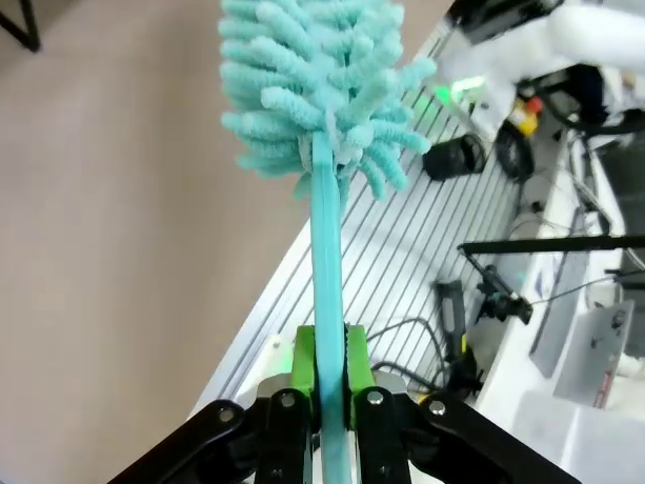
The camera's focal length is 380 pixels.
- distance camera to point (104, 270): 0.338 m.
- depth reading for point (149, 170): 0.363 m.
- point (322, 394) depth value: 0.121 m.
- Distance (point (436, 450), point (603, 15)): 0.718 m.
